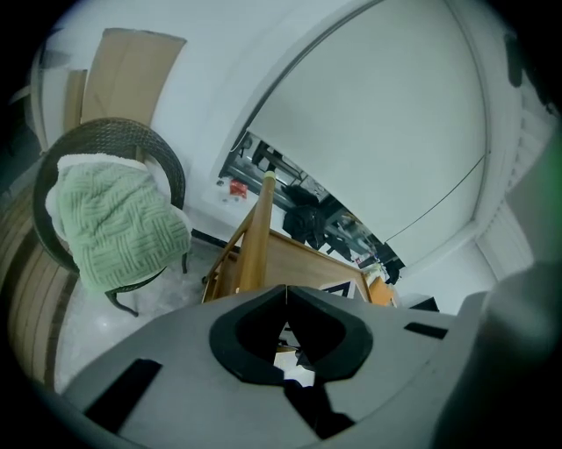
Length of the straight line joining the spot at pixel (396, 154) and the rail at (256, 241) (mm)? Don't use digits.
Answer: one thousand twenty-three millimetres
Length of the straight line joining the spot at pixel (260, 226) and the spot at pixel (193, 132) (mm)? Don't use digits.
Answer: five hundred twenty-eight millimetres
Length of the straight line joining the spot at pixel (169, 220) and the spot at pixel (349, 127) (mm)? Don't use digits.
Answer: eight hundred eighty-seven millimetres
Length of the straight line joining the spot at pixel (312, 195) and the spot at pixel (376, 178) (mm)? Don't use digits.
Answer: five hundred sixty-seven millimetres
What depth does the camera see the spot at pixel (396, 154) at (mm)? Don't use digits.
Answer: six hundred fifty-three millimetres
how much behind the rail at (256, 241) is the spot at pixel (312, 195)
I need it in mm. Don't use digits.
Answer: one thousand forty-one millimetres
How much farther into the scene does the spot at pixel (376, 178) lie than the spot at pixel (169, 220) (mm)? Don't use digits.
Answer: four hundred sixty-one millimetres
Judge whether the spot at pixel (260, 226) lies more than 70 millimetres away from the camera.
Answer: yep
